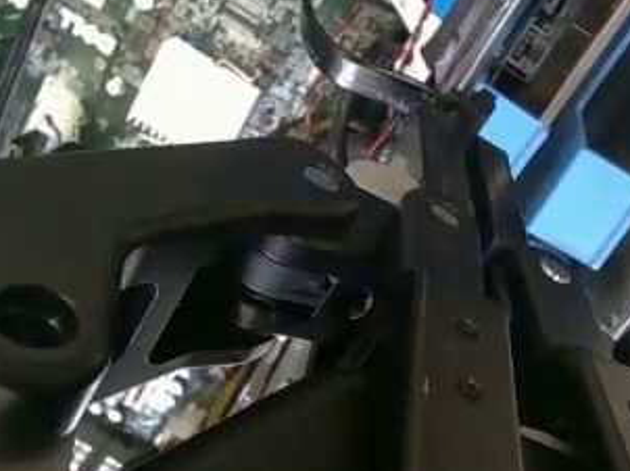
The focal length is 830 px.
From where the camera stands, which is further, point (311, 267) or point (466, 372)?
point (311, 267)

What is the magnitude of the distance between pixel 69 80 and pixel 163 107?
46 millimetres

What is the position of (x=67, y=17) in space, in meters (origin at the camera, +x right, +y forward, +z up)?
(-0.103, 0.359, 0.092)

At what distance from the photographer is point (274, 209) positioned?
0.335 feet

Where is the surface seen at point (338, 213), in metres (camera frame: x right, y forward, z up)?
(0.003, 0.109, 0.003)

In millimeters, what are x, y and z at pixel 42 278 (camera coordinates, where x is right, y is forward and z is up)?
(-24, 78, -4)

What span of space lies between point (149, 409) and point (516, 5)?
302 mm

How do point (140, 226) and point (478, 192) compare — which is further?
point (478, 192)

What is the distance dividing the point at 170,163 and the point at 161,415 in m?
0.34

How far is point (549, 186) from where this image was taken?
202 mm

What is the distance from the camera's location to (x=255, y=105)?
13.83 inches

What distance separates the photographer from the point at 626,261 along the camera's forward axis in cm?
22.0

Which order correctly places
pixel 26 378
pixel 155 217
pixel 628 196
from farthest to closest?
pixel 628 196 → pixel 155 217 → pixel 26 378

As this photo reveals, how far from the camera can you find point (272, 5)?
0.33m

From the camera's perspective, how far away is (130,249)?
8.8 cm

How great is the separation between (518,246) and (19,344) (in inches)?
2.95

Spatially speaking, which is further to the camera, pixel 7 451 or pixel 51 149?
pixel 51 149

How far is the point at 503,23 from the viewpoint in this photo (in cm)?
19.4

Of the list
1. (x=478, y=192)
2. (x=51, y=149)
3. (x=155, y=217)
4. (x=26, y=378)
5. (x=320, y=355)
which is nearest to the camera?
(x=26, y=378)

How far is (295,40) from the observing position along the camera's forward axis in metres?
0.34

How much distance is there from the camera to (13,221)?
0.08m

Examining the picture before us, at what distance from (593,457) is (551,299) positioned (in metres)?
0.03
